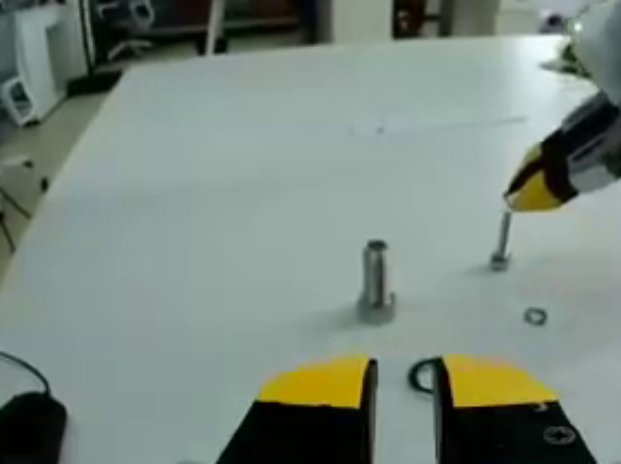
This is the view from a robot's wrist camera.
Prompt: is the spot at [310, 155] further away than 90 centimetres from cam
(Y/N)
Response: N

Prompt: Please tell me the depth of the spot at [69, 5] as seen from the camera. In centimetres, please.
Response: It's roughly 316.8 centimetres from the lens.

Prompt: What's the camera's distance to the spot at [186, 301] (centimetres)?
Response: Approximately 40.6 centimetres.

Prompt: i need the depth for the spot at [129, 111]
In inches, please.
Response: It's roughly 32.3 inches from the lens.

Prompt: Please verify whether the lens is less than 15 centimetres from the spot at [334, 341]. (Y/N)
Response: N

